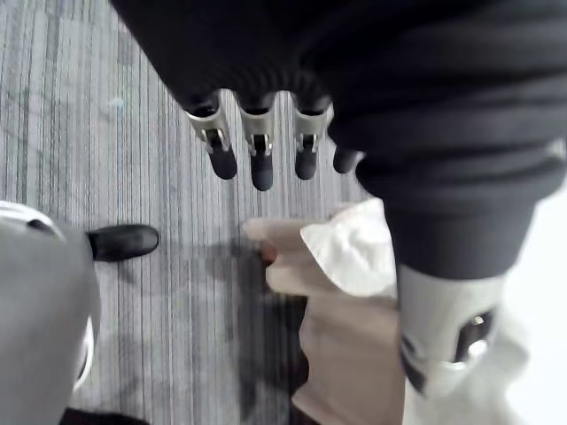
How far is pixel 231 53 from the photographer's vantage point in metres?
0.068

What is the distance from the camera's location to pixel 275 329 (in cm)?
66.5

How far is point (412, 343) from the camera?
8.1cm

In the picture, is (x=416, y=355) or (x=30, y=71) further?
(x=30, y=71)

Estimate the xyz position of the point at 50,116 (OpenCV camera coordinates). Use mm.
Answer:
(-434, -187, 482)

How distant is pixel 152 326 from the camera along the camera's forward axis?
54.5cm

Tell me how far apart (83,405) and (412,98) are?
27.17 inches

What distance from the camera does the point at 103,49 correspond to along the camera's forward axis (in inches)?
20.44

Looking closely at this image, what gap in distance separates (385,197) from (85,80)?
657 millimetres

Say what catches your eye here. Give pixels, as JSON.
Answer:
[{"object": "beige skirt", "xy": [354, 345]}]

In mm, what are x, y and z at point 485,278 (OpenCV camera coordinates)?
(47, 14, 65)

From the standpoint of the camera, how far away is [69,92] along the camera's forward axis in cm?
49.5

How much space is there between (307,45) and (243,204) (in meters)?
0.579

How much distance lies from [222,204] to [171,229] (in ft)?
0.394

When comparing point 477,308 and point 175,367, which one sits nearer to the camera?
point 477,308

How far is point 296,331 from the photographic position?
69.1 cm

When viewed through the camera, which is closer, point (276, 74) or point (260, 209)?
point (276, 74)

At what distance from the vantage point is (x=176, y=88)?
0.277ft
